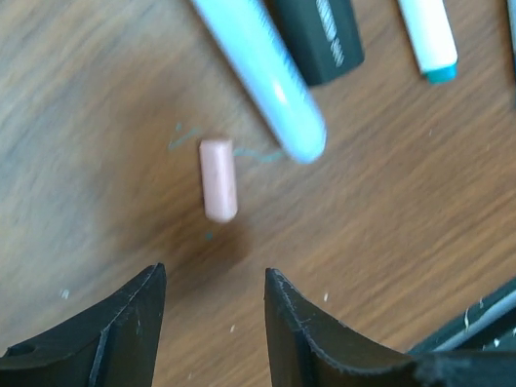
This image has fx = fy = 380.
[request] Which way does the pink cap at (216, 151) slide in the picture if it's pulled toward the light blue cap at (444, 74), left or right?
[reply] right
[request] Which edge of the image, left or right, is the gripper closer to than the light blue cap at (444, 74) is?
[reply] left
